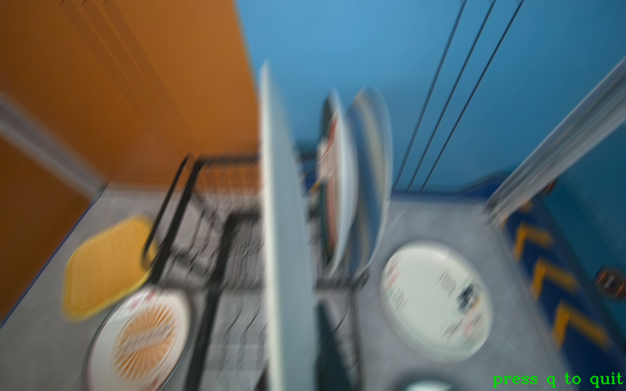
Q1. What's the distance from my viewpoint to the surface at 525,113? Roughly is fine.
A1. about 41 centimeters

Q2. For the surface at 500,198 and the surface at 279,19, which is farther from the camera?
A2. the surface at 500,198

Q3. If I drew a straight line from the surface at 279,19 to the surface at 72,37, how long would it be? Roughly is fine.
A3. about 37 centimeters

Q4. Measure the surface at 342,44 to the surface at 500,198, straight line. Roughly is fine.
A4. about 54 centimeters

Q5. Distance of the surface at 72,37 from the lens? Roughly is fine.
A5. about 39 centimeters

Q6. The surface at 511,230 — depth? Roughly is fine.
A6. about 56 centimeters

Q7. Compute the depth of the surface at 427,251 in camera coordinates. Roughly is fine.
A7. about 49 centimeters

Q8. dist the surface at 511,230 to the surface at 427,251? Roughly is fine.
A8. about 26 centimeters

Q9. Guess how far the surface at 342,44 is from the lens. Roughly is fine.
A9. about 35 centimeters

